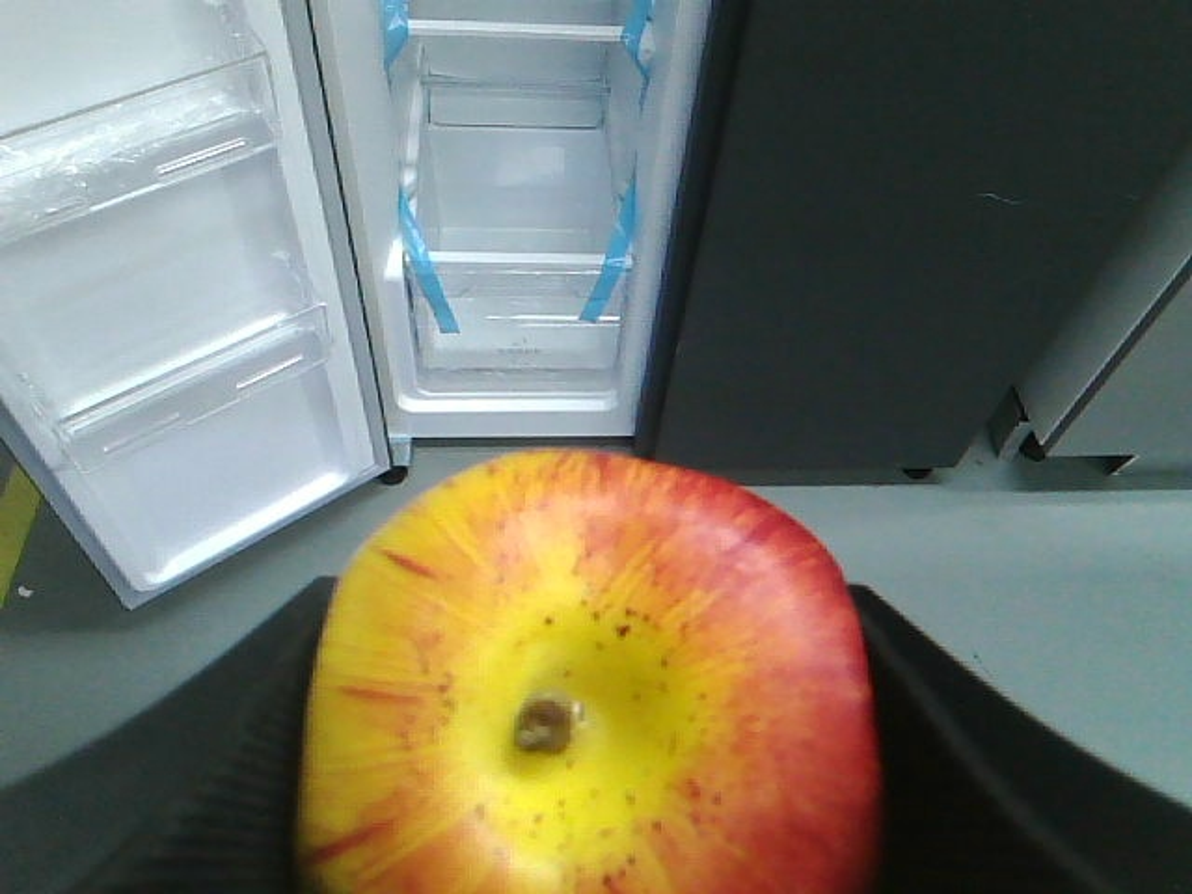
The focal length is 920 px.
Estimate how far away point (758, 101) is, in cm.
87.2
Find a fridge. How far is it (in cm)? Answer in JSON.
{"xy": [321, 233], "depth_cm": 92.6}
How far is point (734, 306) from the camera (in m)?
1.091
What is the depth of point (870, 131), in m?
0.904
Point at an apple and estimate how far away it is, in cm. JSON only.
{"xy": [593, 671], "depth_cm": 9.6}
